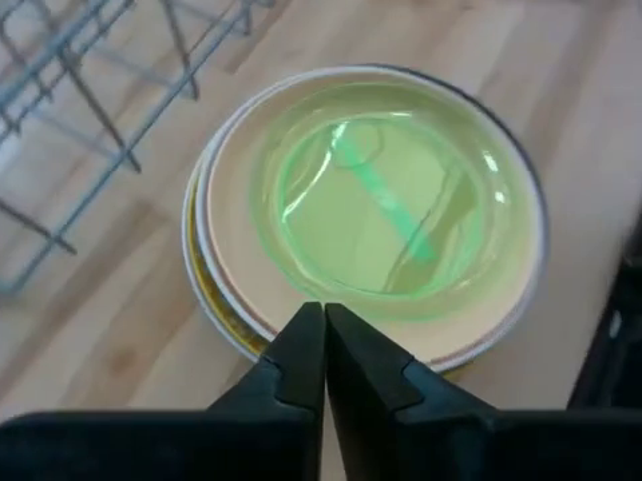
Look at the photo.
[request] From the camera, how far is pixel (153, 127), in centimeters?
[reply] 32.9 centimeters.
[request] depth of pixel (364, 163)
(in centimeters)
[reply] 27.3 centimeters.
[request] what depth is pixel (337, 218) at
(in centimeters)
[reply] 25.8 centimeters.
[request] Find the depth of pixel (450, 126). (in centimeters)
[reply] 28.3 centimeters.
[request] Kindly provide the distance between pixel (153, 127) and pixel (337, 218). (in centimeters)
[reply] 17.5 centimeters.
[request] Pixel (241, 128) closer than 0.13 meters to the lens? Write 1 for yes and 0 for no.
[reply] 0
